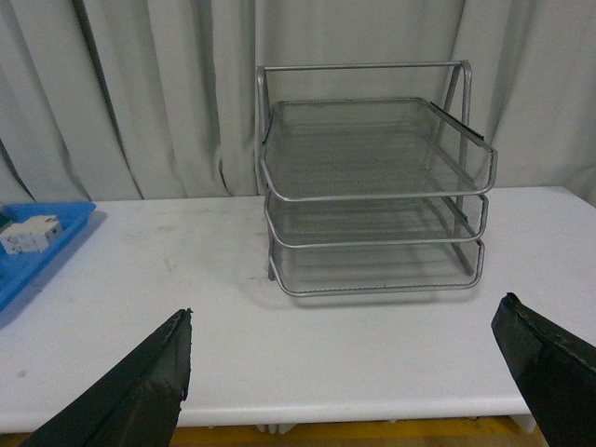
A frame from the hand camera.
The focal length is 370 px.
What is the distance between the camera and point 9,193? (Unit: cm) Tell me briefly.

Looks like 71.6cm.

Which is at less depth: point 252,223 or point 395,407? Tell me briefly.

Point 395,407 is closer to the camera.

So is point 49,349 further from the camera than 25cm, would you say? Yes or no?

yes

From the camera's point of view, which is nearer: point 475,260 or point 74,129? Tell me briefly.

Pretty sure it's point 475,260.

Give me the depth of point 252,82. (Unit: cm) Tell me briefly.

That's 61.4cm.

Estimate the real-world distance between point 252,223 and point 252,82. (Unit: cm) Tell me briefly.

Straight line: 23.7cm.

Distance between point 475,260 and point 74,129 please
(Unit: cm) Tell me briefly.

It comes to 68.5cm.

